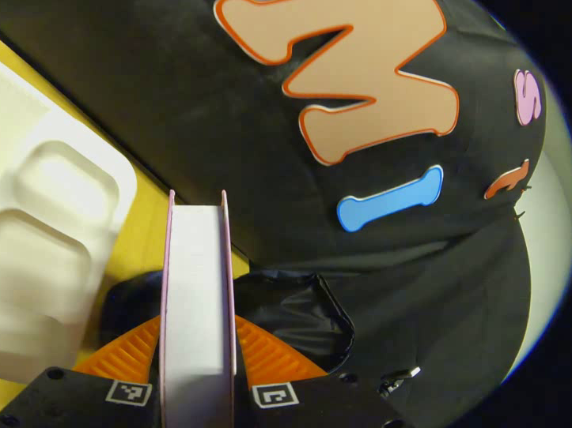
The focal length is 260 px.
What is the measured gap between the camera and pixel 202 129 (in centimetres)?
36.3

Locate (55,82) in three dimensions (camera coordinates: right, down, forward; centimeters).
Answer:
(-34.4, -25.6, 22.6)

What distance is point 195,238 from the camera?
133mm

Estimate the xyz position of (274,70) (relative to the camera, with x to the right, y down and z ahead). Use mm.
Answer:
(1, -211, 286)

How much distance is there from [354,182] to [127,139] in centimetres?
43.7

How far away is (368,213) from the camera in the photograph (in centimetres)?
59.7

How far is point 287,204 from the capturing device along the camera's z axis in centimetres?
55.1

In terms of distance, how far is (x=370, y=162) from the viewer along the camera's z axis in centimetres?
45.3

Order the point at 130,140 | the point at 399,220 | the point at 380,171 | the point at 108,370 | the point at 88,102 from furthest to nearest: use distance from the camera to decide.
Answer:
the point at 399,220 > the point at 380,171 > the point at 130,140 > the point at 88,102 > the point at 108,370

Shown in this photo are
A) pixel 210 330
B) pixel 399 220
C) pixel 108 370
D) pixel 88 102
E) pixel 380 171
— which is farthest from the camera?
pixel 399 220

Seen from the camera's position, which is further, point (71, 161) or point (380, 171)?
point (380, 171)

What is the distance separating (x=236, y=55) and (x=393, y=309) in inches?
29.22

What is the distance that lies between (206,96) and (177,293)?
0.314 metres

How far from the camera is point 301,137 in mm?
393

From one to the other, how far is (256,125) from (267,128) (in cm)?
1.7

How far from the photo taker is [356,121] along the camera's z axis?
1.186 ft

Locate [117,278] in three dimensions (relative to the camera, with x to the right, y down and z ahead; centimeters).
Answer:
(-26.4, 12.4, 32.9)

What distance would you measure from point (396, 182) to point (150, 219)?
51.6 centimetres

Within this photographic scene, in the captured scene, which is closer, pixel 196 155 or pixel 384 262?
pixel 196 155

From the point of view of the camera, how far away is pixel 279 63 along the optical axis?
272 millimetres

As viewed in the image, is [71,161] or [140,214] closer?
[71,161]

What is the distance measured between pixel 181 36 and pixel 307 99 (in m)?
0.195

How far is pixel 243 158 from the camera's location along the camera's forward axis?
0.425 meters
